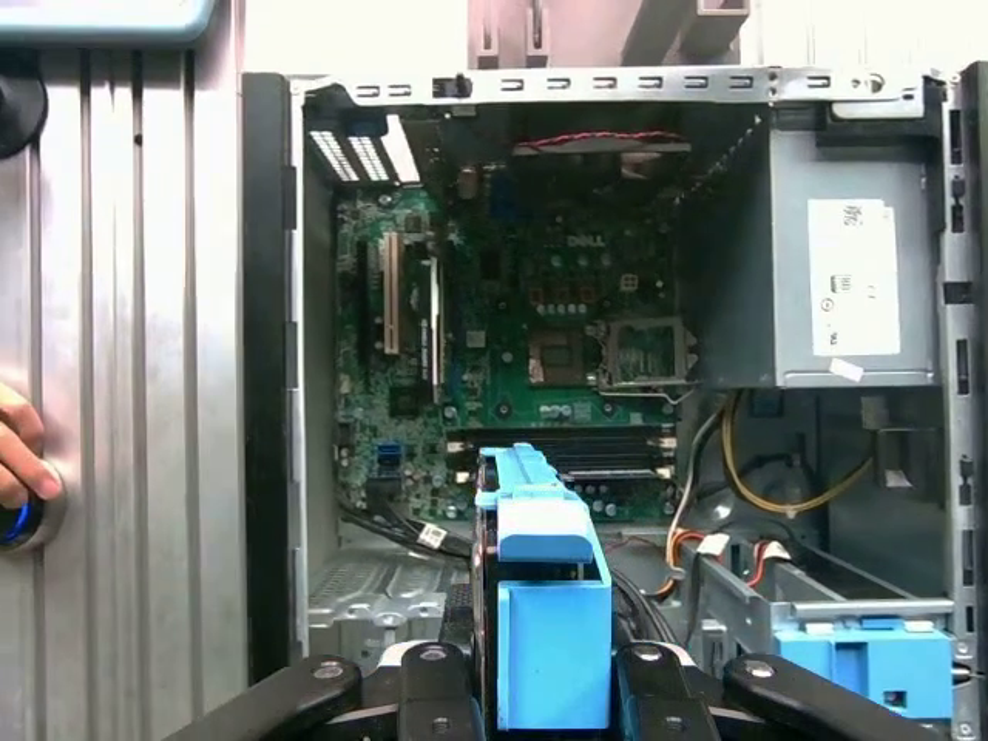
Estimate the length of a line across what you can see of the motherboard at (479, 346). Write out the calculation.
Actual size ~ 24.7 cm
Opposite edges: (338, 345), (685, 348)
Size in the image = sqrt((685 - 338)**2 + (348 - 345)**2) = 347 px
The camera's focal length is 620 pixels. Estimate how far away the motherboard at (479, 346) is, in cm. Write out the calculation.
Depth = focal length * actual size / size in the image = 620 * 24.7 / 347 = 44.1 cm
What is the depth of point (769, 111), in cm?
30.6
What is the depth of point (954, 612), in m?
0.292
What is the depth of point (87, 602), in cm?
46.2
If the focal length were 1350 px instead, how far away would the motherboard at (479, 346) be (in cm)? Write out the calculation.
Depth = focal length * actual size / size in the image = 1350 * 24.7 / 347 = 96.1 cm
